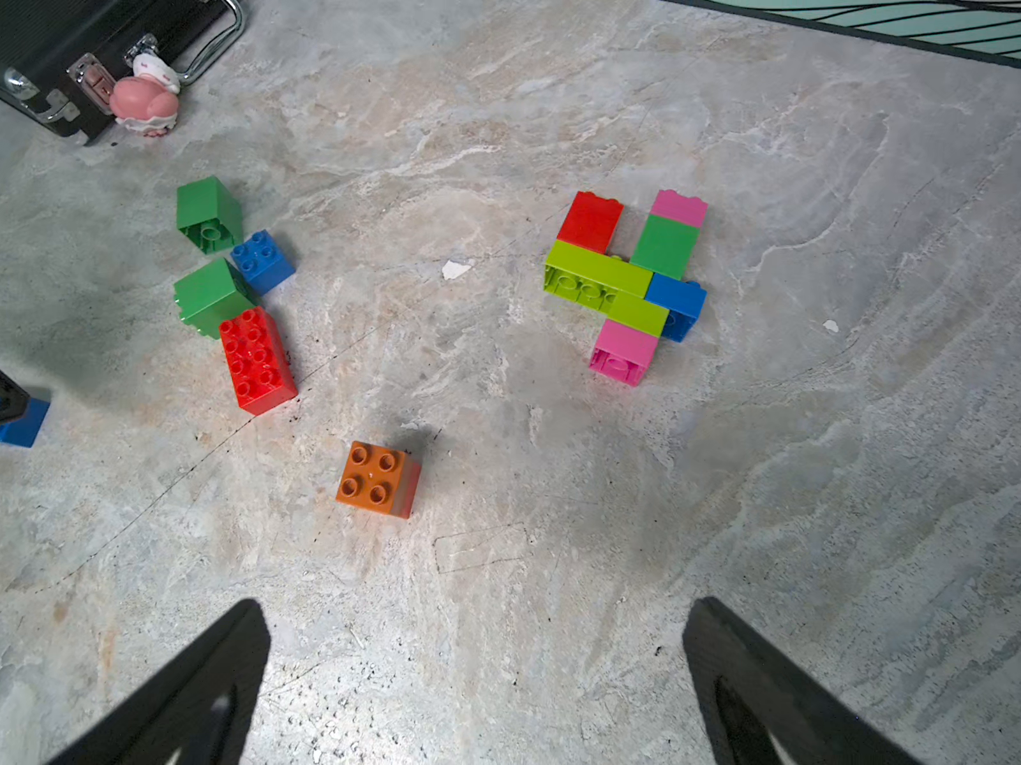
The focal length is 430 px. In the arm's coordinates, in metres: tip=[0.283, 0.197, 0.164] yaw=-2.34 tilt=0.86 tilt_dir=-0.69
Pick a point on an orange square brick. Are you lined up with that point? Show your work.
Orange square brick: pixel (377, 478)
Spot straight below the gripper: (494, 590)
Error right in the picture ≈ -0.059 m
Error up in the picture ≈ 0.051 m
Picture right, in the arm's axes = (cos(yaw), sin(yaw)) = (cos(-2.34), sin(-2.34)) = (-0.696, -0.718)
Picture up, in the arm's axes = (-sin(yaw), cos(yaw)) = (0.718, -0.696)
Move = error right * picture right + error up * picture up = -0.059 * (-0.696, -0.718) + 0.051 * (0.718, -0.696) = (0.078, 0.007) m
Goal = tip + move = (0.283, 0.197) + (0.078, 0.007) = (0.361, 0.204) m
Distance to move = sqrt(0.078^2 + 0.007^2) = 0.078 m
Lined up (within 0.02 m)? 0.078 >= 0.02, so no
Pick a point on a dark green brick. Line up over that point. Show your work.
Dark green brick: pixel (210, 294)
Spot straight below the gripper: (494, 590)
Error right in the picture ≈ -0.190 m
Error up in the picture ≈ 0.172 m
Picture right, in the arm's axes = (cos(yaw), sin(yaw)) = (cos(-2.34), sin(-2.34)) = (-0.696, -0.718)
Picture up, in the arm's axes = (-sin(yaw), cos(yaw)) = (0.718, -0.696)
Move = error right * picture right + error up * picture up = -0.190 * (-0.696, -0.718) + 0.172 * (0.718, -0.696) = (0.256, 0.017) m
Goal = tip + move = (0.283, 0.197) + (0.256, 0.017) = (0.539, 0.214) m
Distance to move = sqrt(0.256^2 + 0.017^2) = 0.257 m
Lined up already (within 0.02 m)? 0.257 >= 0.02, so no
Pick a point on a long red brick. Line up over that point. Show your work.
Long red brick: pixel (259, 360)
Spot straight below the gripper: (494, 590)
Error right in the picture ≈ -0.151 m
Error up in the picture ≈ 0.128 m
Picture right, in the arm's axes = (cos(yaw), sin(yaw)) = (cos(-2.34), sin(-2.34)) = (-0.696, -0.718)
Picture up, in the arm's axes = (-sin(yaw), cos(yaw)) = (0.718, -0.696)
Move = error right * picture right + error up * picture up = -0.151 * (-0.696, -0.718) + 0.128 * (0.718, -0.696) = (0.197, 0.019) m
Goal = tip + move = (0.283, 0.197) + (0.197, 0.019) = (0.480, 0.216) m
Distance to move = sqrt(0.197^2 + 0.019^2) = 0.198 m
Lined up already (within 0.02 m)? 0.198 >= 0.02, so no
